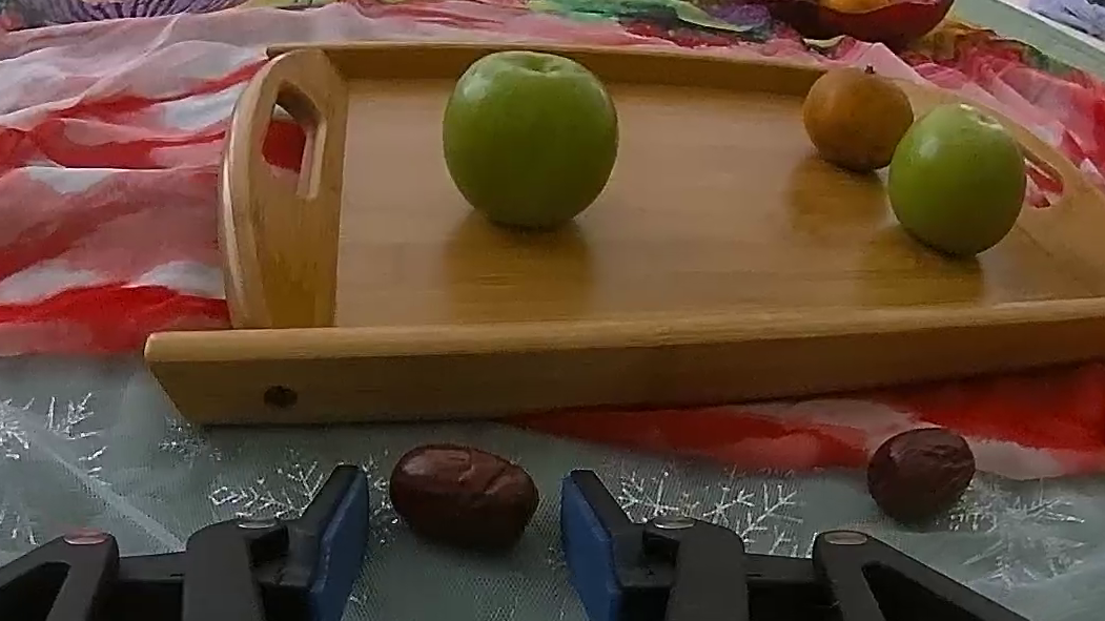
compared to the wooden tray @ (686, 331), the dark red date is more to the left in this shot.
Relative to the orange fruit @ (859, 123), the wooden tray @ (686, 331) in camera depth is closer.
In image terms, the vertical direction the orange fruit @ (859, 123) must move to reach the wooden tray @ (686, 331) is down.
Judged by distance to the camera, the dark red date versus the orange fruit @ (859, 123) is closer.
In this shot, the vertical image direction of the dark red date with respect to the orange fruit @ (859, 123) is down.
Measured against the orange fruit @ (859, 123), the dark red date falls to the left in the image.
